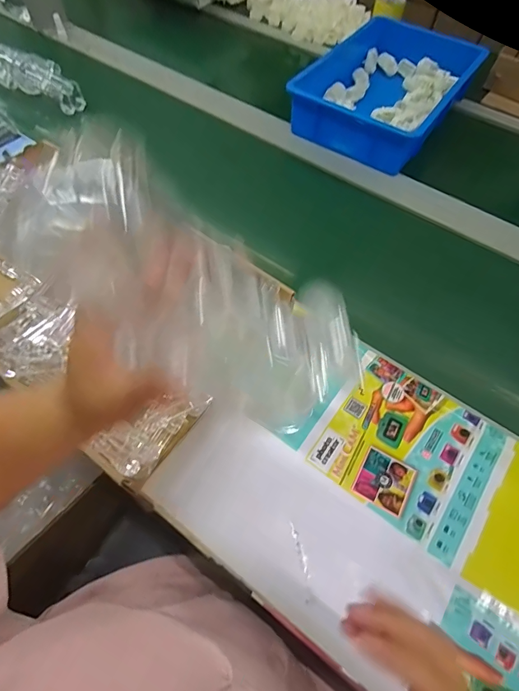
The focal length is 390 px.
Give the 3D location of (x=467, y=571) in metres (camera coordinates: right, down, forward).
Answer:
(0.226, 0.246, 0.421)

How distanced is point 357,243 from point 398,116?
27.4 cm

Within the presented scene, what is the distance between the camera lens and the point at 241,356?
51.8 centimetres

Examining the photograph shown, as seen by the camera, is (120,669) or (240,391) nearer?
(120,669)

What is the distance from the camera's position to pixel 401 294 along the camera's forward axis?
3.069 ft

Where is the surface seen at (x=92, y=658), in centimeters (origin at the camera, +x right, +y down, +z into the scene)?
(-10.6, 19.8, 24.5)

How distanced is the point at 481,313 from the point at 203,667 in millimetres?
795

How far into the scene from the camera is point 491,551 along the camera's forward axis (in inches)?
16.75

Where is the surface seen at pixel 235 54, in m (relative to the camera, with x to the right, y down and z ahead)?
(-0.078, -0.935, 1.241)

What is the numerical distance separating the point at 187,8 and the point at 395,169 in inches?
36.72

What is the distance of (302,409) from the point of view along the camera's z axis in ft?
1.644

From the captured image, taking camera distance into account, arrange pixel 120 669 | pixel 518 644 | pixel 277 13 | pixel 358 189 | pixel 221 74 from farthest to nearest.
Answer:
pixel 221 74 > pixel 277 13 > pixel 358 189 > pixel 518 644 > pixel 120 669

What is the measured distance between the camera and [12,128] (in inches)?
33.64

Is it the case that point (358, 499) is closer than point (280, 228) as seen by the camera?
Yes

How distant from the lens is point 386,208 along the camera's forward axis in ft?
2.992

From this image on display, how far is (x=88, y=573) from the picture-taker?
0.523 metres

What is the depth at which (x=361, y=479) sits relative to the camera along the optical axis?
0.461 m

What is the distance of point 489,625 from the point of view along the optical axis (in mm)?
394

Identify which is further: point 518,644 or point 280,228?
point 280,228

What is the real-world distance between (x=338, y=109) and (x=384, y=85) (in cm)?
28.6

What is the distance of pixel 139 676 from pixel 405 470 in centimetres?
34.1

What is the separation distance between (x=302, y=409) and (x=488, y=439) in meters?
0.234

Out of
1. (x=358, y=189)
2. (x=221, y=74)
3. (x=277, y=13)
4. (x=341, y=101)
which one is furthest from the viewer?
(x=221, y=74)
